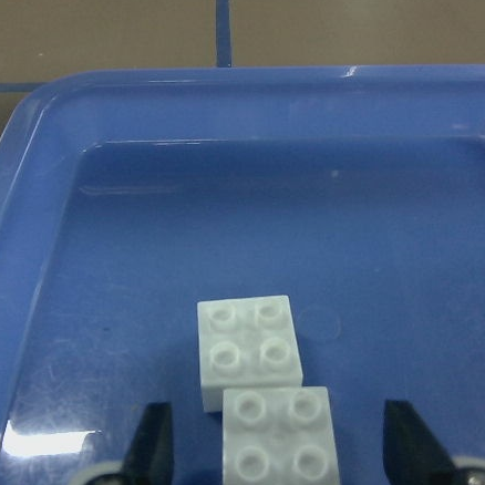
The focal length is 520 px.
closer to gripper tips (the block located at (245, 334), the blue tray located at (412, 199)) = the block
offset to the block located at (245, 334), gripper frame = left: 1.0 cm; up: 2.6 cm; forward: 1.1 cm
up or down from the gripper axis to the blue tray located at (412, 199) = up
